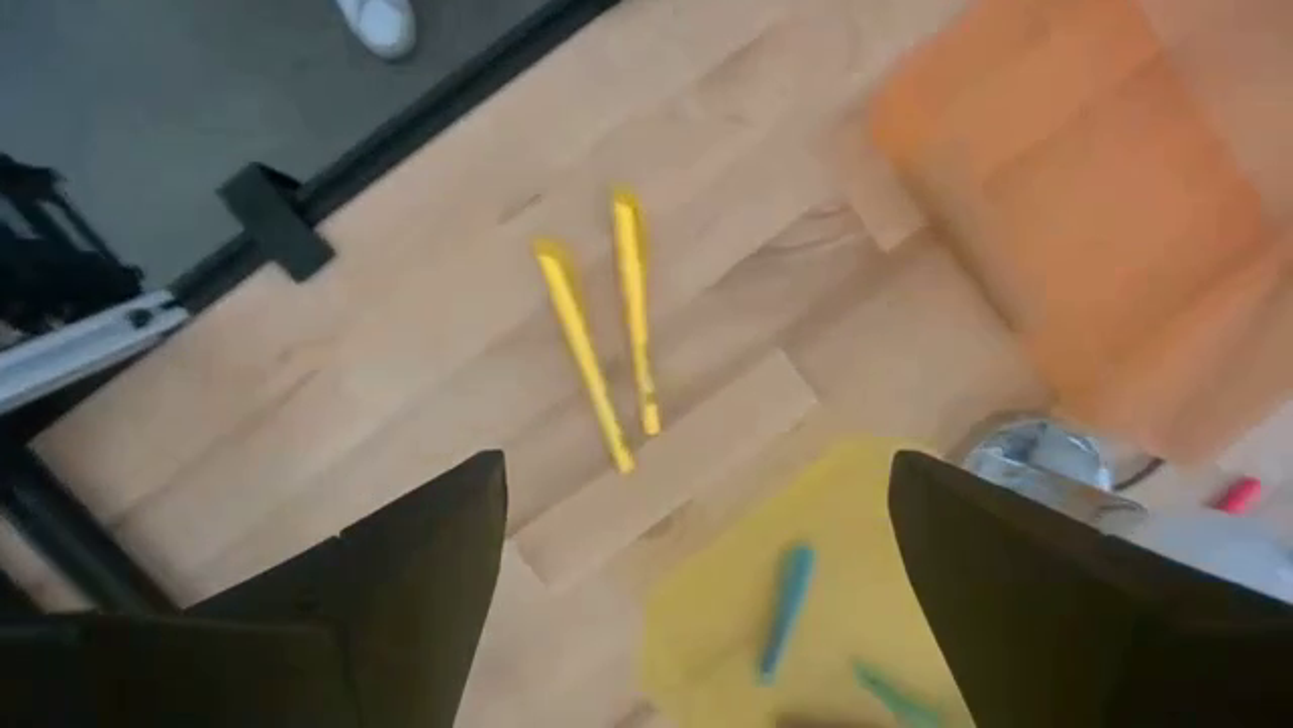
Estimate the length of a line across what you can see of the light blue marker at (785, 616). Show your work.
Actual span ≈ 8.7 cm
Endpoints: (769, 683), (803, 545)
Span in pixels = √((803 − 769)² + (683 − 545)²) = 142 px
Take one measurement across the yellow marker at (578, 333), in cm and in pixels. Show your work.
Actual span ≈ 13.6 cm
Endpoints: (547, 240), (627, 473)
Span in pixels = √((627 − 547)² + (473 − 240)²) = 246 px
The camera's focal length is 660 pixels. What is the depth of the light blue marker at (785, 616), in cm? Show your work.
Depth = focal length × actual span ÷ span in pixels = 660 × 8.7 ÷ 142 = 40.4 cm
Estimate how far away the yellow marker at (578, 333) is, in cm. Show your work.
Depth = focal length × actual span ÷ span in pixels = 660 × 13.6 ÷ 246 = 36.5 cm
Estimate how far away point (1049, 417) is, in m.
0.39
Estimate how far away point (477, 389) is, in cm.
36.0
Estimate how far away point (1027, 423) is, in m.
0.38
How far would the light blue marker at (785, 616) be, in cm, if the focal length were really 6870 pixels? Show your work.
Depth = focal length × actual span ÷ span in pixels = 6870 × 8.7 ÷ 142 = 420.9 cm
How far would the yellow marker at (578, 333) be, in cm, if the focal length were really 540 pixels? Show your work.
Depth = focal length × actual span ÷ span in pixels = 540 × 13.6 ÷ 246 = 29.9 cm
